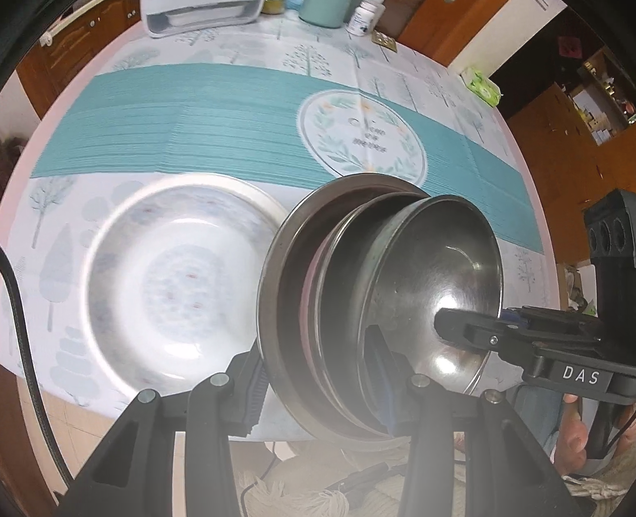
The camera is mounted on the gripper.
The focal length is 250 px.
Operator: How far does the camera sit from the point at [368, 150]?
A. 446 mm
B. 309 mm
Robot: B. 309 mm
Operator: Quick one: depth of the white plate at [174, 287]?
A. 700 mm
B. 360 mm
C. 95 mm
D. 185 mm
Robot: D. 185 mm
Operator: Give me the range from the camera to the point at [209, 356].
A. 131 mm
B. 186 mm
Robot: B. 186 mm
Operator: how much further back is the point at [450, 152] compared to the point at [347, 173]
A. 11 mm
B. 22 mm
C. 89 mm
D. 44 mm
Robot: C. 89 mm
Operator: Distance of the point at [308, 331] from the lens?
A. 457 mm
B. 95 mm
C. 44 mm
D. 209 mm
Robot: B. 95 mm
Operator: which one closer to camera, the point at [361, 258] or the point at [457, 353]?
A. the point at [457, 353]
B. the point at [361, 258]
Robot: B. the point at [361, 258]
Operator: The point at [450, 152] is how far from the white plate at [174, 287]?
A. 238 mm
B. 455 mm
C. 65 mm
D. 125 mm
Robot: B. 455 mm
